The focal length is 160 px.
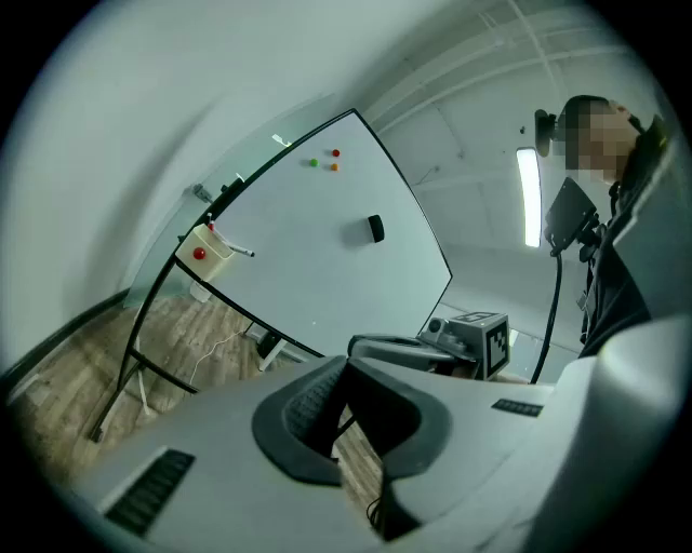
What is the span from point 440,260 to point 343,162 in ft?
2.69

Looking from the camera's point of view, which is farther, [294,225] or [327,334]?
[327,334]

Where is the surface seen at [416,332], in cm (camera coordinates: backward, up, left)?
(-96.9, -36.8, -47.3)

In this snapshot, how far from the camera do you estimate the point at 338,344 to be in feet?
2.27

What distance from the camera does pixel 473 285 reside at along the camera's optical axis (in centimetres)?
262.5

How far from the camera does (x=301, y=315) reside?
0.59 metres

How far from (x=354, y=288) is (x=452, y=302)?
292.7 cm

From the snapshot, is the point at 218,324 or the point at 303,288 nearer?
the point at 303,288

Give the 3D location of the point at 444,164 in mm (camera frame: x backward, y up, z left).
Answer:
(-2201, 1893, -1730)

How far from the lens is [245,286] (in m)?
0.48

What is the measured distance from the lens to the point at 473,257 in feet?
9.34

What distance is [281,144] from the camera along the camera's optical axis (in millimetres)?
998

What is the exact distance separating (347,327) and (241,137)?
1323 mm

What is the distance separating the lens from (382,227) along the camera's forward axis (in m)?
0.64

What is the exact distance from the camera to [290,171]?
480mm

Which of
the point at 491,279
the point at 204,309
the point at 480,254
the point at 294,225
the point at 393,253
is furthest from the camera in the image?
the point at 480,254

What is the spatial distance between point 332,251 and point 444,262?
817mm

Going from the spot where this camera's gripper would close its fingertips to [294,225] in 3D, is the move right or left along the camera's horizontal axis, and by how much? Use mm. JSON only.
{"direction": "left", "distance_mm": 172}

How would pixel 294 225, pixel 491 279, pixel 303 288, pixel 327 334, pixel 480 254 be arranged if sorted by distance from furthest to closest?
1. pixel 480 254
2. pixel 491 279
3. pixel 327 334
4. pixel 303 288
5. pixel 294 225

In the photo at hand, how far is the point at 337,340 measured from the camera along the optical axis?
2.253 ft

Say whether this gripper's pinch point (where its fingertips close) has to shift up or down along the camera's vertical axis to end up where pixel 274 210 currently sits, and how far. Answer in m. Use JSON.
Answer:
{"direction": "up", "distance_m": 0.265}

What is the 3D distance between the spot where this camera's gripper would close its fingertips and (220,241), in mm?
467

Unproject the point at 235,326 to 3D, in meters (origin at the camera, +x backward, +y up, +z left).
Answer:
(-1.570, -0.571, 1.197)

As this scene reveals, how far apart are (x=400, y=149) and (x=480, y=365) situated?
3.56 m

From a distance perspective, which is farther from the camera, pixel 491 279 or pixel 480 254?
pixel 480 254

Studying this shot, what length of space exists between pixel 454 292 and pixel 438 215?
5.299ft

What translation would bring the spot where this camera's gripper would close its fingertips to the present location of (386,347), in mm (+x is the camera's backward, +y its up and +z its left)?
(-25, -10, -30)
